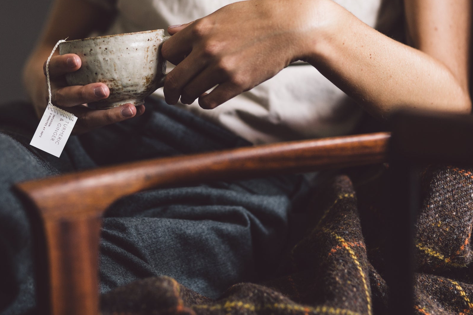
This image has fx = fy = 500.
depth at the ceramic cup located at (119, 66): 42 centimetres
